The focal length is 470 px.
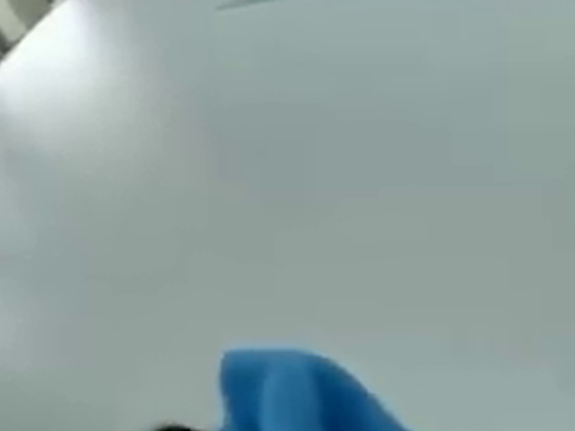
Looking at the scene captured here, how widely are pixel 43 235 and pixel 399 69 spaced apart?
0.747 ft

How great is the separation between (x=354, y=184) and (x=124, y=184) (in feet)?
0.442

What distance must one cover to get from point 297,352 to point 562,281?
0.095 m

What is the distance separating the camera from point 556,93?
0.641 ft

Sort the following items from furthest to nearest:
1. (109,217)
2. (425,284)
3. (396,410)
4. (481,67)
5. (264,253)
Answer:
(109,217) → (481,67) → (264,253) → (425,284) → (396,410)

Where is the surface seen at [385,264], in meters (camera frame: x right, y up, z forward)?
(0.036, -0.017, 0.169)

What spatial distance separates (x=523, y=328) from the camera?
13.7cm

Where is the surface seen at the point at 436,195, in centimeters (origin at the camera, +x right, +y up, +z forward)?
(5.9, 0.9, 18.1)

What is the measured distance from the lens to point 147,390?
16.9cm

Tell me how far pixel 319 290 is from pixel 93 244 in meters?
0.132

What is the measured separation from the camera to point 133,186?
25.2 cm

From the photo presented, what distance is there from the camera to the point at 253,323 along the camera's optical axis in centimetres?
17.2

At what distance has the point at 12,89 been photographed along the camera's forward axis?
0.484 metres

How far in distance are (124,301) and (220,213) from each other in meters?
0.060

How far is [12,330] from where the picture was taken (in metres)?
0.221

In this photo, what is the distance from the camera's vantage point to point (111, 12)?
503 millimetres

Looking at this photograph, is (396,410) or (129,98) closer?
(396,410)

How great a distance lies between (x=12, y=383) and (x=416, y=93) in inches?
9.89

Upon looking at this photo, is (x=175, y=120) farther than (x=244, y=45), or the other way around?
(x=244, y=45)

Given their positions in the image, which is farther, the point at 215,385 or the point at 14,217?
the point at 14,217

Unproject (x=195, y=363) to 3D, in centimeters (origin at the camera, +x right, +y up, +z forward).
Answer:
(-3.5, -5.6, 17.0)

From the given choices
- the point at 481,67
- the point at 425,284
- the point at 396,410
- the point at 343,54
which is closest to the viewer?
the point at 396,410

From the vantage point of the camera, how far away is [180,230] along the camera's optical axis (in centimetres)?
21.7
